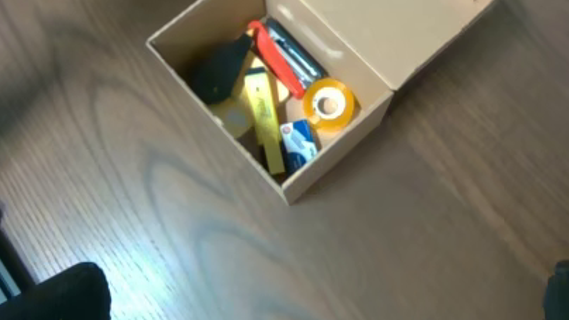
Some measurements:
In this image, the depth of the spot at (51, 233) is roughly 497 mm.
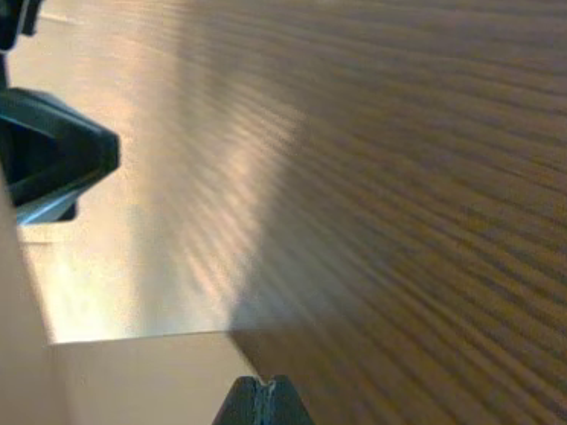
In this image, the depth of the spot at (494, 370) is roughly 150 mm.
